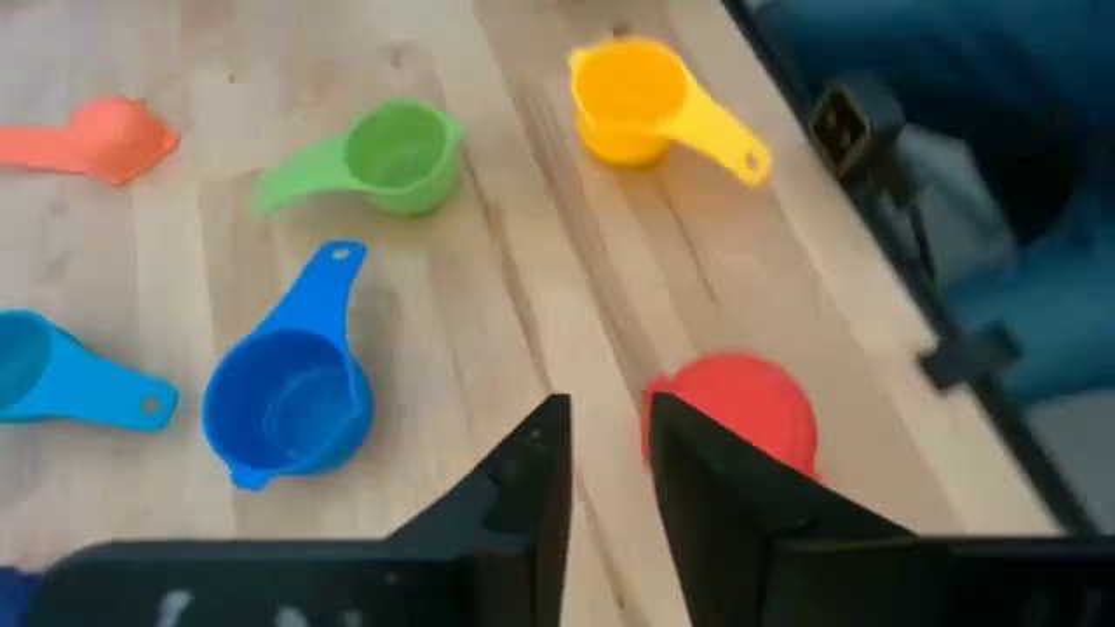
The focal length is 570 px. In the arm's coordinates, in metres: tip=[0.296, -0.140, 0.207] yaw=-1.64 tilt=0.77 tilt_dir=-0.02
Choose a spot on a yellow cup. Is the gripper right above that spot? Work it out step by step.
Yellow cup: at (648, 107)
Where the gripper would land: (599, 514)
Gap right in the picture: about 0.040 m
Gap up in the picture: about 0.261 m
Picture right, in the arm's axes = (cos(yaw), sin(yaw)) = (cos(-1.64), sin(-1.64)) = (-0.069, -0.998)
Picture up, in the arm's axes = (-sin(yaw), cos(yaw)) = (0.998, -0.069)
Move = gap right * picture right + gap up * picture up = 0.040 * (-0.069, -0.998) + 0.261 * (0.998, -0.069) = (0.258, -0.058) m
New position = tip + move = (0.296, -0.140) + (0.258, -0.058) = (0.554, -0.198) m
Distance to move = sqrt(0.258^2 + (-0.058)^2) = 0.264 m
Lined up (within 0.02 m)? 0.264 >= 0.02, so no
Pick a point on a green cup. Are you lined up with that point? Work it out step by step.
Green cup: at (389, 159)
Where the gripper would land: (599, 514)
Gap right in the picture: about -0.135 m
Gap up in the picture: about 0.223 m
Picture right, in the arm's axes = (cos(yaw), sin(yaw)) = (cos(-1.64), sin(-1.64)) = (-0.069, -0.998)
Picture up, in the arm's axes = (-sin(yaw), cos(yaw)) = (0.998, -0.069)
Move = gap right * picture right + gap up * picture up = -0.135 * (-0.069, -0.998) + 0.223 * (0.998, -0.069) = (0.232, 0.119) m
New position = tip + move = (0.296, -0.140) + (0.232, 0.119) = (0.528, -0.021) m
Distance to move = sqrt(0.232^2 + 0.119^2) = 0.261 m
Lined up (within 0.02 m)? 0.261 >= 0.02, so no
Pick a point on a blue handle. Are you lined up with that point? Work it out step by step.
Blue handle: at (91, 391)
Where the gripper would land: (599, 514)
Gap right in the picture: about -0.284 m
Gap up in the picture: about 0.063 m
Picture right, in the arm's axes = (cos(yaw), sin(yaw)) = (cos(-1.64), sin(-1.64)) = (-0.069, -0.998)
Picture up, in the arm's axes = (-sin(yaw), cos(yaw)) = (0.998, -0.069)
Move = gap right * picture right + gap up * picture up = -0.284 * (-0.069, -0.998) + 0.063 * (0.998, -0.069) = (0.082, 0.279) m
New position = tip + move = (0.296, -0.140) + (0.082, 0.279) = (0.378, 0.139) m
Distance to move = sqrt(0.082^2 + 0.279^2) = 0.291 m
Lined up (within 0.02 m)? 0.291 >= 0.02, so no
